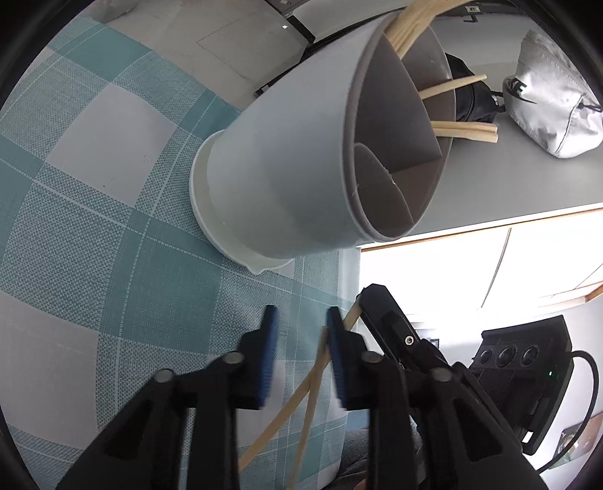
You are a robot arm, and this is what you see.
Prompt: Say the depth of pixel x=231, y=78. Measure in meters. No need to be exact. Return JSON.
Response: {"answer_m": 0.72}

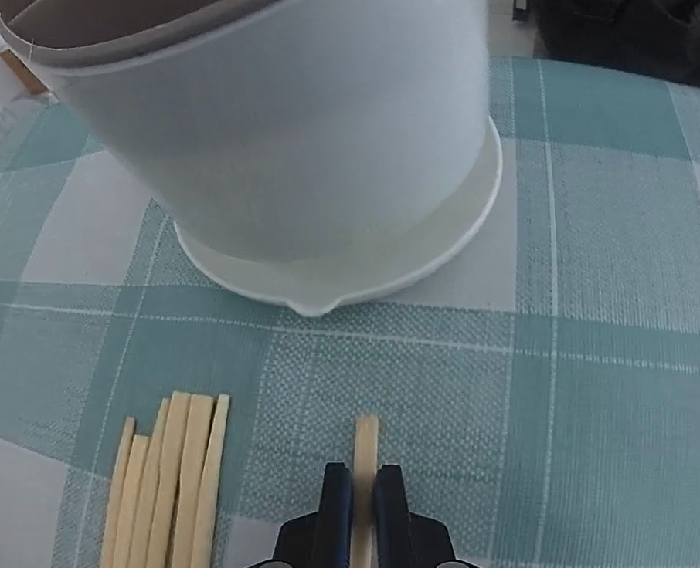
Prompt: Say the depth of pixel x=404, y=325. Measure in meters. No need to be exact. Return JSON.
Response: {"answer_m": 0.14}

